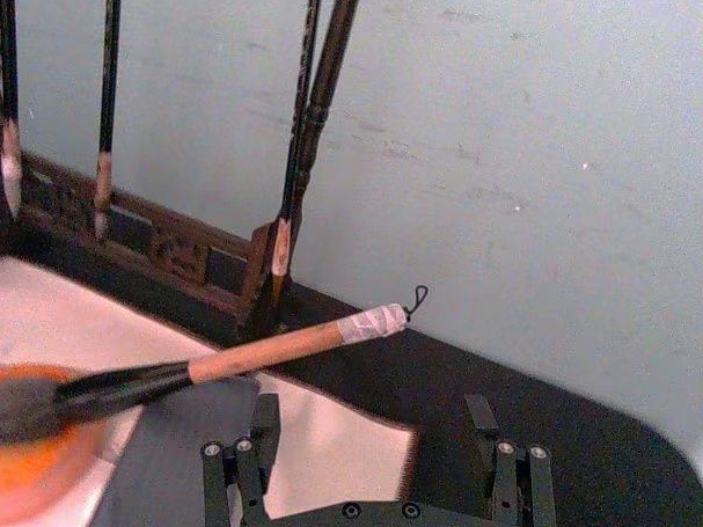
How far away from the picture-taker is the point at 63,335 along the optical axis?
1.105 ft

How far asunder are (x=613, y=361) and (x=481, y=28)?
0.327 metres

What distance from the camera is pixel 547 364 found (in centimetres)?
45.4

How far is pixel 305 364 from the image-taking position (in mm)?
382

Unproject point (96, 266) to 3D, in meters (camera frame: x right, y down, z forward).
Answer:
(-0.230, 0.003, 0.409)

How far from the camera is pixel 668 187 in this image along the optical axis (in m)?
0.368

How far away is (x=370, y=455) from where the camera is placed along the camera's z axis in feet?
1.023

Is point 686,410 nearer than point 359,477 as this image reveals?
No

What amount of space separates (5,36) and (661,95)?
1.546ft

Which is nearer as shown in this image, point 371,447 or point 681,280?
point 371,447

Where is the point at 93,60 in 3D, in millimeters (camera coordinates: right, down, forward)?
(-276, -216, 482)

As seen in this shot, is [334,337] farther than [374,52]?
No

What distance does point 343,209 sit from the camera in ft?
1.504

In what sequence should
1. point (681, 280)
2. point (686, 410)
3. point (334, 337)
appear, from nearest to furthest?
point (334, 337) → point (681, 280) → point (686, 410)

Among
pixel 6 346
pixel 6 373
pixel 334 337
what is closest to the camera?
pixel 334 337

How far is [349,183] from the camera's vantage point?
44.7 centimetres

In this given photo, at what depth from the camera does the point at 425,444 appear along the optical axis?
338 mm

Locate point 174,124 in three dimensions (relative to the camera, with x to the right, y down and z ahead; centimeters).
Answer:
(-18.8, -14.8, 48.1)

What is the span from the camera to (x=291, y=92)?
16.99 inches

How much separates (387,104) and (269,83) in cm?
11.7

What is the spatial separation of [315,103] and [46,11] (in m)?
0.408

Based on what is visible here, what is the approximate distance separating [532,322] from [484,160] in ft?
0.541

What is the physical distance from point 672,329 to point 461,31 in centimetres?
32.1
